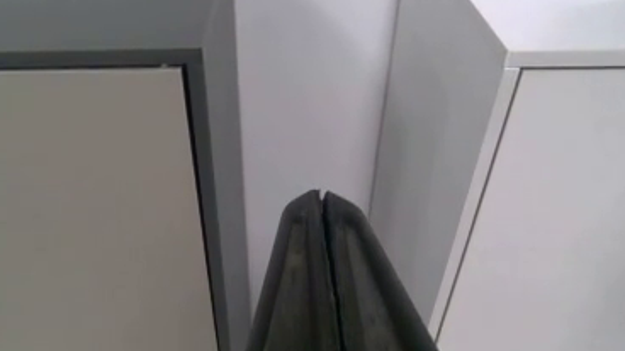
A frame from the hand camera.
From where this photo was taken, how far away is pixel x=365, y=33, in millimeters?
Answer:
594 millimeters.
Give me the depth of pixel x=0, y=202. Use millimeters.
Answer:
356 millimeters.
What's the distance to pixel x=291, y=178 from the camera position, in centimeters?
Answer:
70.3 centimeters.
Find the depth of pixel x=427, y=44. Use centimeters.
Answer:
46.9 centimeters.
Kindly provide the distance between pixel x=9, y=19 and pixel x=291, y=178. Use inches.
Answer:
16.2 inches.
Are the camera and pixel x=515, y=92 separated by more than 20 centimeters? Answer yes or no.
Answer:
Yes.
